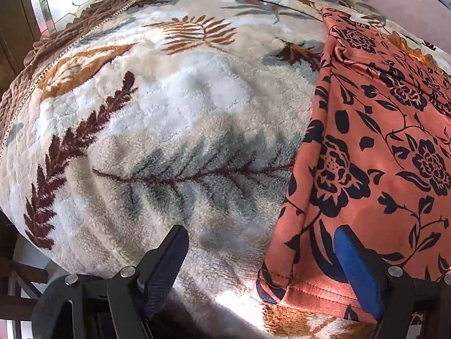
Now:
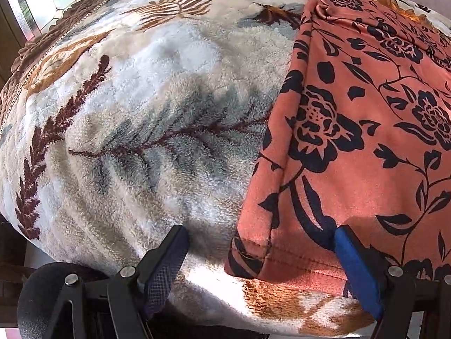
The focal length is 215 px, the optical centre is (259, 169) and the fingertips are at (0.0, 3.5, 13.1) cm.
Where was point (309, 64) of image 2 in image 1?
[328, 113]
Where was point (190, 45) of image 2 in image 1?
[221, 80]
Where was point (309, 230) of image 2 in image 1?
[322, 265]
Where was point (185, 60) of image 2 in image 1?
[216, 96]
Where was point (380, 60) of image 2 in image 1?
[388, 109]
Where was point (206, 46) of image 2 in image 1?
[236, 83]
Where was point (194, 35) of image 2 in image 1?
[224, 70]
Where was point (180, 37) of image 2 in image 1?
[210, 69]
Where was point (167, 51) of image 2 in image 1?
[197, 82]
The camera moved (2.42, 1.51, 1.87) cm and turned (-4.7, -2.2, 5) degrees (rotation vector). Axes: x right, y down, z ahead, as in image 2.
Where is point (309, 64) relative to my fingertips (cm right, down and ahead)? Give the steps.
In image 1: (328, 113)
Lens distortion: large, but it has little effect on this depth
Corrected for the turn = (328, 113) rotated by (4.7, 2.2, -5) degrees = (333, 86)
Shift in x = 333 − 309 = 24 px
Pixels from centre = 333 − 259 = 74 px
Depth = (focal length × move right − pixels from centre × move ahead) / shift = (215 × 2.42 − 74 × 1.87) / 24 = (520.3 − 138.38) / 24 = 381.92 / 24 = 15.9 cm
Right of the camera ≈ 4.1 cm
Down from the camera ≈ -8.7 cm
Offset = (right, down, depth) − fingertips = (4.1, -8.7, 15.9) − (0.0, 3.5, 13.1) = (4.1, -12.2, 2.8) cm
Is that point where the fingertips would close? no
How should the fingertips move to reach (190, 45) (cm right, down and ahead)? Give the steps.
In image 1: (221, 80)
Lens distortion: too large to triangulate
Depth by eye ≈ 15.7 cm
Right of the camera ≈ -6.0 cm
Down from the camera ≈ -10.8 cm
Offset = (right, down, depth) − fingertips = (-6.0, -10.8, 15.7) − (0.0, 3.5, 13.1) = (-6.0, -14.3, 2.6) cm
Is that point where the fingertips would close? no
